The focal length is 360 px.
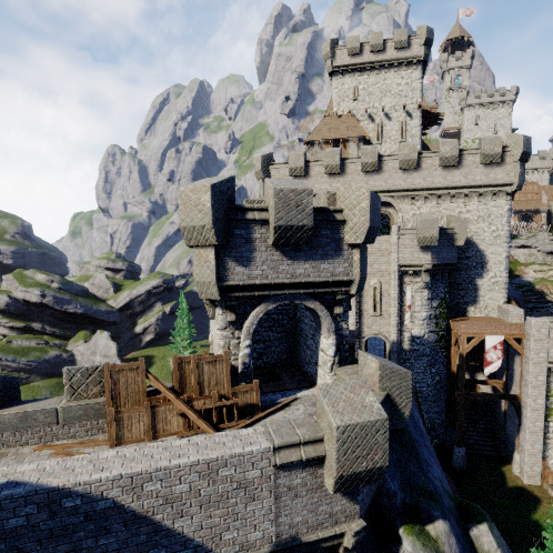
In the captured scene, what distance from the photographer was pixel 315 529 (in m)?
8.36

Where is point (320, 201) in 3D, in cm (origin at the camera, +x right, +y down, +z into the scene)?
(195, -322, 1547)

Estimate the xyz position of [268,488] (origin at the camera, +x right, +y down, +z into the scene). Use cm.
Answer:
(-17, 484, 795)

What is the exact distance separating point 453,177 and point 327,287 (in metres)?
20.5

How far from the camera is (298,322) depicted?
16.6 meters

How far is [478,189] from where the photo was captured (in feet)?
88.0

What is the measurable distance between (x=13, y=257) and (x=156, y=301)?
31035 mm

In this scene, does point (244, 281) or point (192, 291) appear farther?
point (192, 291)

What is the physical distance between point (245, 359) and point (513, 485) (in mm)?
21528

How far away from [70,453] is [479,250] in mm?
28665

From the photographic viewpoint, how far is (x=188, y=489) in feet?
24.8

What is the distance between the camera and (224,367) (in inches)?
455

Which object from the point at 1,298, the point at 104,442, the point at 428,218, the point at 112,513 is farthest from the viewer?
the point at 1,298

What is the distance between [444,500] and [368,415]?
654cm

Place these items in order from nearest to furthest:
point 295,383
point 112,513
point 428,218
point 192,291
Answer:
1. point 112,513
2. point 295,383
3. point 428,218
4. point 192,291

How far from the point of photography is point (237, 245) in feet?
38.5

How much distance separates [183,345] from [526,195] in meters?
62.6

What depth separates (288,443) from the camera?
803 centimetres

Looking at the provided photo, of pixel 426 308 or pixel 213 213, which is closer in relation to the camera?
pixel 213 213

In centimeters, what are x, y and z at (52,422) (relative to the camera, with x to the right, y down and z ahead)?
(-641, 423, 1055)

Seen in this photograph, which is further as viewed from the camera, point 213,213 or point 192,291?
point 192,291

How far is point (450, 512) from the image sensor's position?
11.1 metres

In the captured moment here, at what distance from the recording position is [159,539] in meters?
7.46
